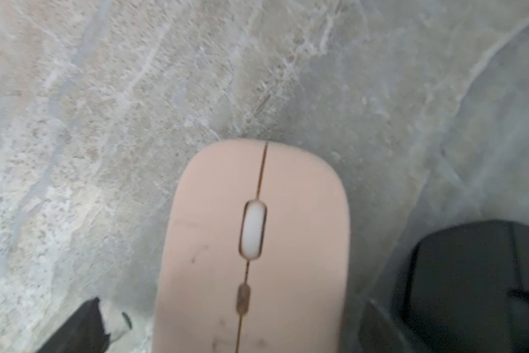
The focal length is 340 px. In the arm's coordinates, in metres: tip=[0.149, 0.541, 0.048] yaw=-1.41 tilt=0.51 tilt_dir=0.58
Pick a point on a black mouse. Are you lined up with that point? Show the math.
Black mouse: pixel (509, 301)
Spot straight below the gripper: (243, 321)
Gap right in the picture ≈ 0.068 m
Gap up in the picture ≈ 0.009 m
Picture right, in the arm's axes = (cos(yaw), sin(yaw)) = (cos(-1.41), sin(-1.41)) = (0.160, -0.987)
Picture up, in the arm's axes = (-sin(yaw), cos(yaw)) = (0.987, 0.160)
Move = gap right × picture right + gap up × picture up = 0.068 × (0.160, -0.987) + 0.009 × (0.987, 0.160) = (0.020, -0.066) m
Target = tip + move = (0.149, 0.541) + (0.020, -0.066) = (0.169, 0.475) m
Length of the move = √(0.020² + (-0.066)²) = 0.069 m
Lined up (within 0.02 m)? 0.069 ≥ 0.02, so no
